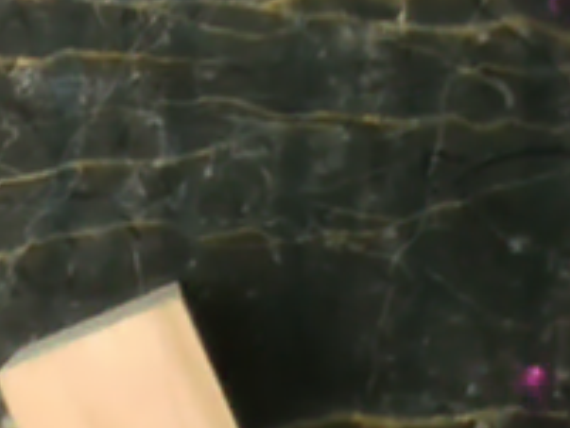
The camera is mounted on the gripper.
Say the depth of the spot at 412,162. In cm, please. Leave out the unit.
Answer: 44.2
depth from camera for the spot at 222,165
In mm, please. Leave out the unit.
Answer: 435
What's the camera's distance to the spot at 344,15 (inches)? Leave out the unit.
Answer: 17.3
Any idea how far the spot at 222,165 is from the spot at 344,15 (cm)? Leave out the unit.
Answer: 6.6
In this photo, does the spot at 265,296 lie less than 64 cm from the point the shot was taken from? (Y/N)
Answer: Y.
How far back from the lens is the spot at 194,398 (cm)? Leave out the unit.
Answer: 37.3
